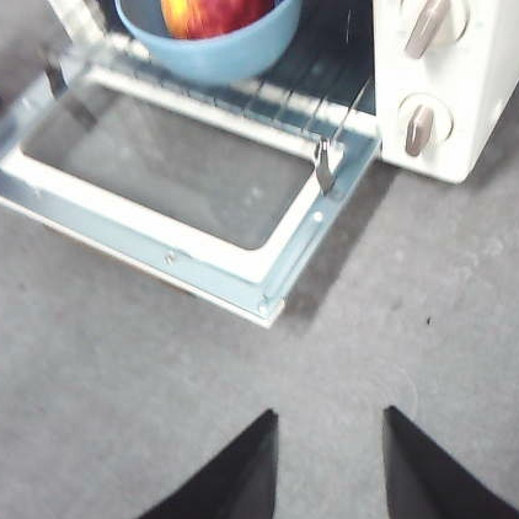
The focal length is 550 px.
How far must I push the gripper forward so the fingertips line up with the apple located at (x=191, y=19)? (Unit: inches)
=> Roughly 11.5 in ahead of the tips.
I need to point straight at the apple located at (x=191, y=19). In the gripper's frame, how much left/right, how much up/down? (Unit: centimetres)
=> Move the gripper 8.8 cm to the left and 10.7 cm up.
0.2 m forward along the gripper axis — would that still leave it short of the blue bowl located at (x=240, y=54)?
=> yep
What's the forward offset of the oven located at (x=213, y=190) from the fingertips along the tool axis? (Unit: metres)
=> Looks like 0.342 m.
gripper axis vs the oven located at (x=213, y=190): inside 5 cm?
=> nope
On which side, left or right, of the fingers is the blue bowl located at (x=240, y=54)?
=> Looks like left.
